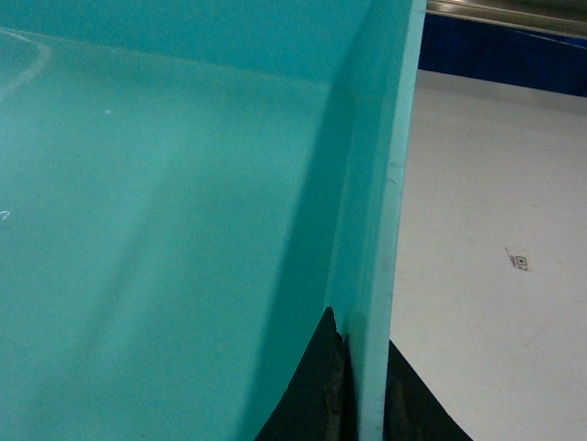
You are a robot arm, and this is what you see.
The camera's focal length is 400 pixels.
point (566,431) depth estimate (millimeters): 225
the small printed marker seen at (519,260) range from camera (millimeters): 289
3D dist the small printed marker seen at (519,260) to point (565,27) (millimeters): 235
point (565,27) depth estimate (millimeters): 362
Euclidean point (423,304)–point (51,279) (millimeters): 214
